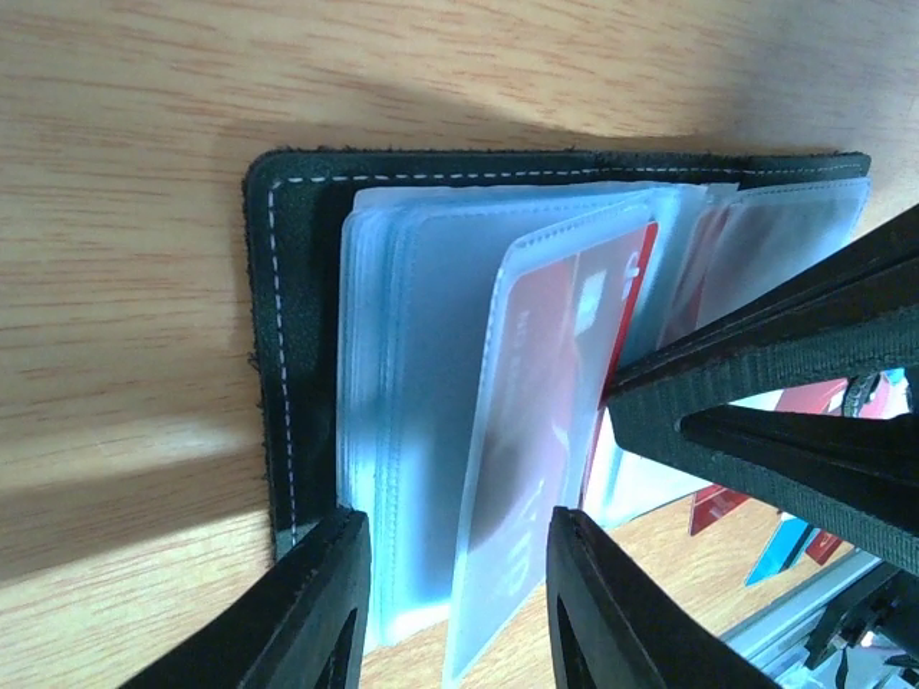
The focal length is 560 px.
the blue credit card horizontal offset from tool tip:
16.4 cm right.
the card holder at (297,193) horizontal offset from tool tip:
2.1 cm left.
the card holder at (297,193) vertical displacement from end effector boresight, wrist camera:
5.8 cm up.
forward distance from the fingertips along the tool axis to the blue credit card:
13.6 cm.
